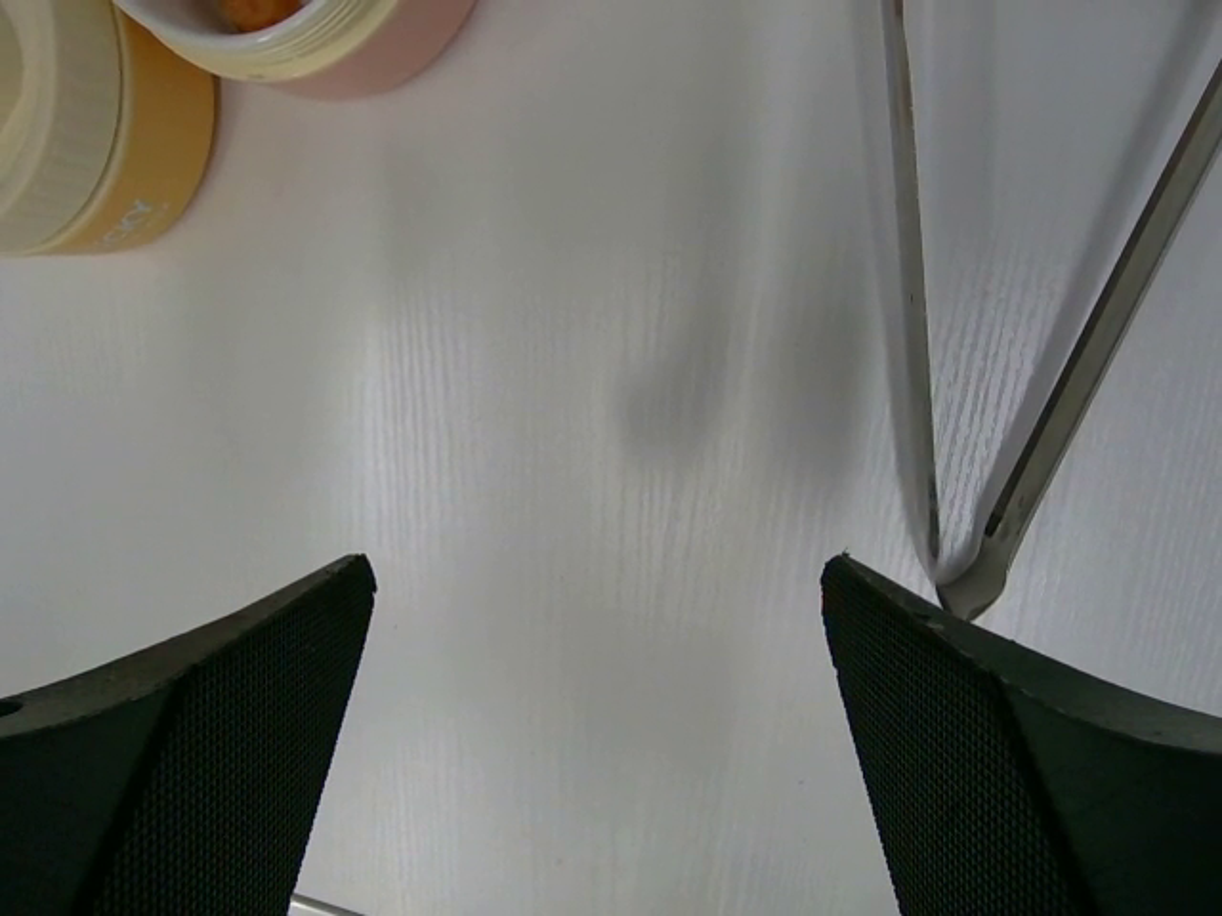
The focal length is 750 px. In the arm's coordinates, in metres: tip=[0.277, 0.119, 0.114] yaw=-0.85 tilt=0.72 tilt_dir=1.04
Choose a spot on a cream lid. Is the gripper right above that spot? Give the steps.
Cream lid: pixel (62, 71)
Where the gripper would land: (678, 467)
Error right in the image: about -0.169 m
Error up in the image: about 0.115 m
Image right, in the arm's axes = (cos(yaw), sin(yaw)) = (cos(-0.85), sin(-0.85)) = (0.660, -0.751)
Image up, in the arm's axes = (-sin(yaw), cos(yaw)) = (0.751, 0.660)
Move = error right * image right + error up * image up = -0.169 * (0.660, -0.751) + 0.115 * (0.751, 0.660) = (-0.025, 0.203) m
Target = tip + move = (0.277, 0.119) + (-0.025, 0.203) = (0.252, 0.322) m
Length of the move = sqrt((-0.025)^2 + 0.203^2) = 0.205 m
Lined up (within 0.02 m)? 0.205 >= 0.02, so no
